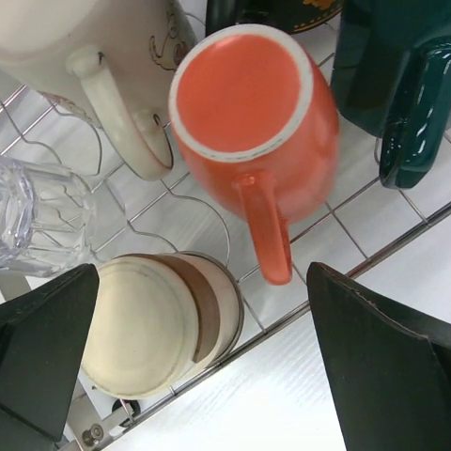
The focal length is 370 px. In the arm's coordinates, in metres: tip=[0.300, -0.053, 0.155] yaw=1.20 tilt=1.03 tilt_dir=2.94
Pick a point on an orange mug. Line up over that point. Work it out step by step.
Orange mug: pixel (253, 112)
Spot straight below the gripper: (252, 274)
Offset right in the image ~ 0.025 m
Offset up in the image ~ 0.060 m
Image right, in the arm's axes = (cos(yaw), sin(yaw)) = (cos(1.20), sin(1.20)) = (0.362, 0.932)
Image up, in the arm's axes = (-sin(yaw), cos(yaw)) = (-0.932, 0.362)
Move = offset right * image right + offset up * image up = 0.025 * (0.362, 0.932) + 0.060 * (-0.932, 0.362) = (-0.047, 0.045) m
Goal = tip + move = (0.300, -0.053) + (-0.047, 0.045) = (0.253, -0.008) m
Length of the move = sqrt((-0.047)**2 + 0.045**2) = 0.065 m
Already lined up (within 0.02 m)? 0.065 >= 0.02, so no
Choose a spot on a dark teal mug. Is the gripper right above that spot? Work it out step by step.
Dark teal mug: pixel (413, 63)
Spot straight below the gripper: (252, 274)
Offset right in the image ~ 0.087 m
Offset up in the image ~ 0.084 m
Image right, in the arm's axes = (cos(yaw), sin(yaw)) = (cos(1.20), sin(1.20)) = (0.362, 0.932)
Image up, in the arm's axes = (-sin(yaw), cos(yaw)) = (-0.932, 0.362)
Move = offset right * image right + offset up * image up = 0.087 * (0.362, 0.932) + 0.084 * (-0.932, 0.362) = (-0.047, 0.111) m
Goal = tip + move = (0.300, -0.053) + (-0.047, 0.111) = (0.253, 0.058) m
Length of the move = sqrt((-0.047)**2 + 0.111**2) = 0.121 m
Lined up (within 0.02 m)? 0.121 >= 0.02, so no
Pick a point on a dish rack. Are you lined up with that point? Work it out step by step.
Dish rack: pixel (7, 119)
Spot straight below the gripper: (252, 274)
Offset right in the image ~ -0.216 m
Offset up in the image ~ 0.140 m
Image right, in the arm's axes = (cos(yaw), sin(yaw)) = (cos(1.20), sin(1.20)) = (0.362, 0.932)
Image up, in the arm's axes = (-sin(yaw), cos(yaw)) = (-0.932, 0.362)
Move = offset right * image right + offset up * image up = -0.216 * (0.362, 0.932) + 0.140 * (-0.932, 0.362) = (-0.209, -0.151) m
Goal = tip + move = (0.300, -0.053) + (-0.209, -0.151) = (0.091, -0.204) m
Length of the move = sqrt((-0.209)**2 + (-0.151)**2) = 0.258 m
Lined up (within 0.02 m)? 0.258 >= 0.02, so no
